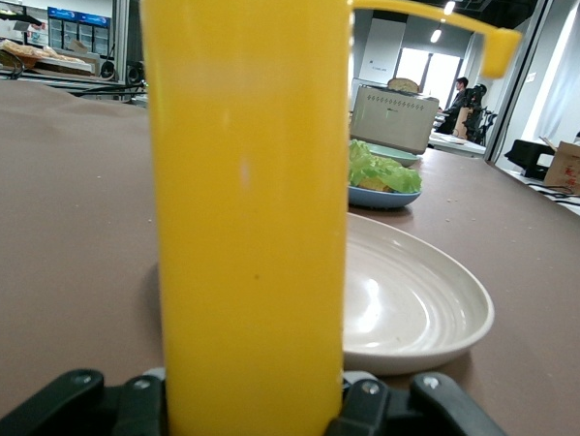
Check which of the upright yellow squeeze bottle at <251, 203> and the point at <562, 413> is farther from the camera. The point at <562, 413>
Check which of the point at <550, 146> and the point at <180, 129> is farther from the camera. The point at <550, 146>
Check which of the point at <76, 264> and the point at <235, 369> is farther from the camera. The point at <76, 264>
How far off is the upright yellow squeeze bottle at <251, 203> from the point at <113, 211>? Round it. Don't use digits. Ten inches
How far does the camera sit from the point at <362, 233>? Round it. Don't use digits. Twelve inches
